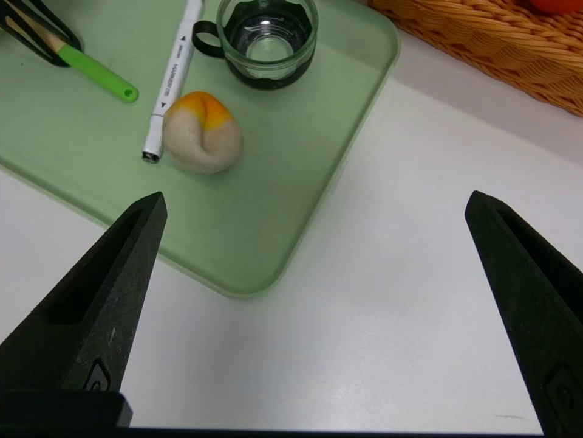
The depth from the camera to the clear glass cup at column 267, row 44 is 342 millimeters.
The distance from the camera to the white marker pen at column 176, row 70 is 330 millimeters.
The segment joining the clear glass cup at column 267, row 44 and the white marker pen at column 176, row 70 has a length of 82 millimeters.
